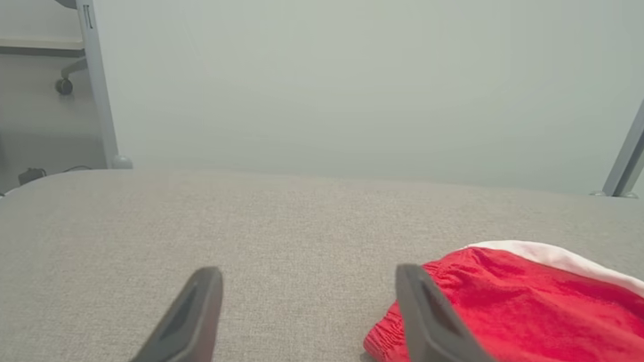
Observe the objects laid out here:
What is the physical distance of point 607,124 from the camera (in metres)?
0.83

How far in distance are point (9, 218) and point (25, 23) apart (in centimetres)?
276.4

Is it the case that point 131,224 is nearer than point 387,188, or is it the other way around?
point 131,224

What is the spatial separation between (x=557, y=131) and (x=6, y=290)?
874 mm

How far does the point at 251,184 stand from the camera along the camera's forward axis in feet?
1.71

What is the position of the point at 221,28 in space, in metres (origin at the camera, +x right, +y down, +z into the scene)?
(-0.167, -0.251, 0.770)

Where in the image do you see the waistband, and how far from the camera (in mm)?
[390, 346], 254 mm

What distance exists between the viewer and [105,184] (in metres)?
0.51

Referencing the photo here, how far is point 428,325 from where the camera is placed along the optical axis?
0.08 metres

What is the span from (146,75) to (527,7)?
65.3 cm

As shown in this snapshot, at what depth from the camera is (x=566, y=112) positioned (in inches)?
32.34

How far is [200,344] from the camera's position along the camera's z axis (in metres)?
0.08

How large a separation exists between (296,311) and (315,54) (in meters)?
0.57

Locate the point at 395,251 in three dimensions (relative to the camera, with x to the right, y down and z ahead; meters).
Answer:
(0.065, 0.063, 0.387)

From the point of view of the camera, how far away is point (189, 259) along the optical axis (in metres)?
0.36

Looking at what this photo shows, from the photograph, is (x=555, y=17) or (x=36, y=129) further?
(x=36, y=129)

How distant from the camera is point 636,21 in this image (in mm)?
754

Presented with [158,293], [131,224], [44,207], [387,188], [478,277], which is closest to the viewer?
[478,277]
